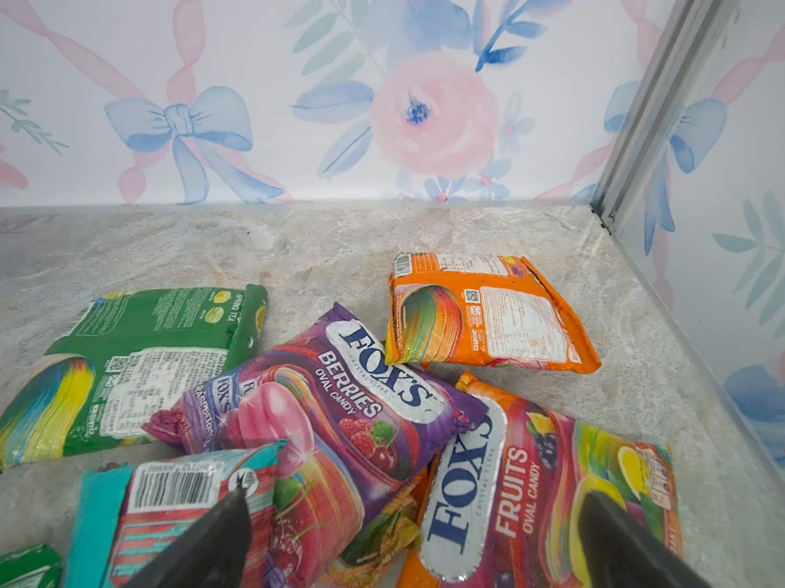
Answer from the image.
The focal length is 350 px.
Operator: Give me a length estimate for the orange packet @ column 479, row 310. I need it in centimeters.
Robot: ~15.1 centimetres
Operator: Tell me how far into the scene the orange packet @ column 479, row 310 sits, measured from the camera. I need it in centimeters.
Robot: ~26.2 centimetres
